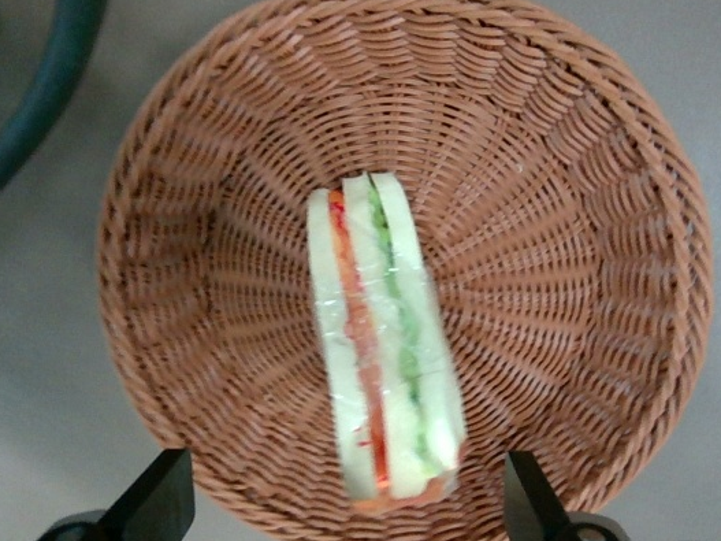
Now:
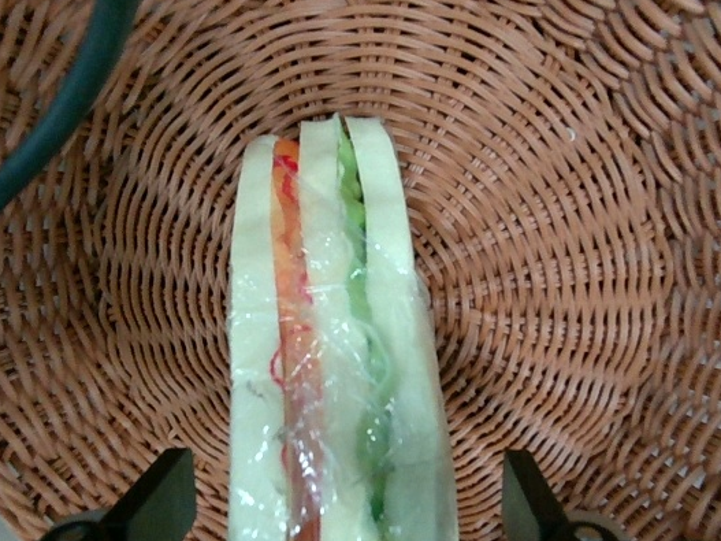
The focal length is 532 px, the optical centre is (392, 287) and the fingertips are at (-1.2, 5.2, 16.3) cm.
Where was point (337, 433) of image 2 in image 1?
[388, 358]
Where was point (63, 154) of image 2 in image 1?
[187, 212]
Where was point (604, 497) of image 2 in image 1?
[569, 412]
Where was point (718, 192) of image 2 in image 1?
[614, 197]
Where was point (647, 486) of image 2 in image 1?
[596, 399]
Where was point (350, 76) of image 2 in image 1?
[370, 144]
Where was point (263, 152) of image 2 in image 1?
[321, 201]
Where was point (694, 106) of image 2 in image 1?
[590, 146]
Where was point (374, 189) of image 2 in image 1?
[394, 219]
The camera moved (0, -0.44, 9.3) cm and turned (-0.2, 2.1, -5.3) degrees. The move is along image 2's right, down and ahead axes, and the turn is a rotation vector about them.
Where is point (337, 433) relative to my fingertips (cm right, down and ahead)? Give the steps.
Match in image 1: (388, 358)
Lens distortion: small
Without the rotation = (388, 358) rotated by (0.2, -2.1, 5.3) degrees = (362, 355)
Shift in y = 355 - 433 = -78 px
Pixels from centre = 355 - 287 = 68 px
Depth = (focal length · move down - pixels from centre · move ahead) / shift = (532 · (-0.44) - 68 · 9.3) / (-78) = (-234.08 - 632.4) / (-78) = -866.48 / (-78) = 11.1 cm
Right of the camera = (x - centre x) · depth / focal length = (337 - 392) · 11.1 / 532 = -1.1 cm
Down from the camera = (y - centre y) · depth / focal length = (433 - 287) · 11.1 / 532 = 3.0 cm
Offset = (right, down, depth) - fingertips = (-1.1, 3.0, 11.1) - (-1.2, 5.2, 16.3) = (0.1, -2.2, -5.2) cm
Would closing now pinch that exact spot? no
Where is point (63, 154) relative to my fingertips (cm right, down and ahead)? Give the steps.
Match in image 1: (187, 212)
Lens distortion: small
Without the rotation = (187, 212) rotated by (0.2, -2.1, 5.3) degrees = (172, 189)
Shift in x = 172 - 63 = 109 px
Pixels from centre = 172 - 392 = -220 px
Depth = (focal length · move right - pixels from centre · move ahead) / shift = (532 · 0 - (-220) · 9.3) / 109 = (0 - (-2046)) / 109 = 2046 / 109 = 18.8 cm
Right of the camera = (x - centre x) · depth / focal length = (63 - 392) · 18.8 / 532 = -11.6 cm
Down from the camera = (y - centre y) · depth / focal length = (154 - 287) · 18.8 / 532 = -4.7 cm
Offset = (right, down, depth) - fingertips = (-11.6, -4.7, 18.8) - (-1.2, 5.2, 16.3) = (-10.4, -9.9, 2.5) cm
Would closing now pinch that exact spot? no
